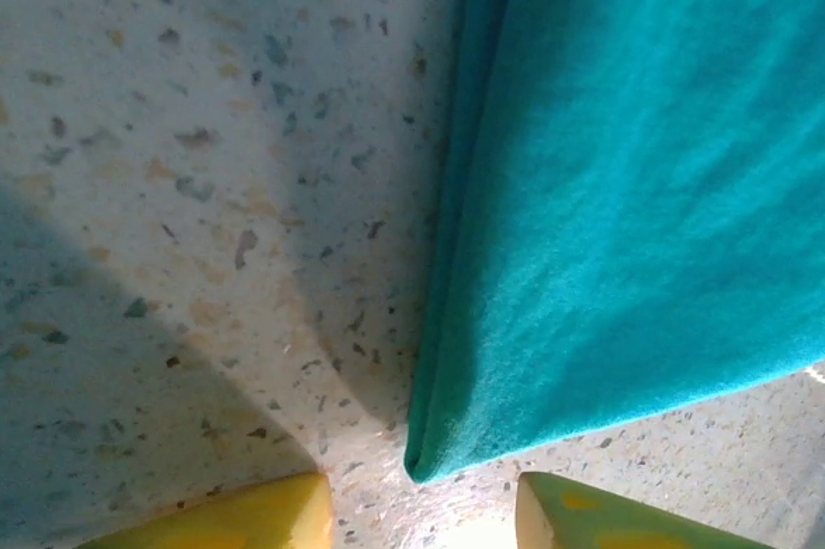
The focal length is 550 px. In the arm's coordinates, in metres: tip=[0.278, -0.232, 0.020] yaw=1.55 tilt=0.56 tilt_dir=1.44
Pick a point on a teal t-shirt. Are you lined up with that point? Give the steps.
Teal t-shirt: pixel (436, 448)
Going straight down, the gripper lands at: (408, 482)
Error right in the picture ≈ 0.003 m
Error up in the picture ≈ 0.010 m
Picture right, in the arm's axes = (cos(yaw), sin(yaw)) = (cos(1.55), sin(1.55)) = (0.021, 1.000)
Picture up, in the arm's axes = (-sin(yaw), cos(yaw)) = (-1.000, 0.021)
Move = error right × picture right + error up × picture up = 0.003 × (0.021, 1.000) + 0.010 × (-1.000, 0.021) = (-0.010, 0.003) m
Goal = tip + move = (0.278, -0.232) + (-0.010, 0.003) = (0.268, -0.229) m
Length of the move = √((-0.010)² + 0.003²) = 0.010 m
Lined up (within 0.02 m)? 0.010 < 0.02, so yes
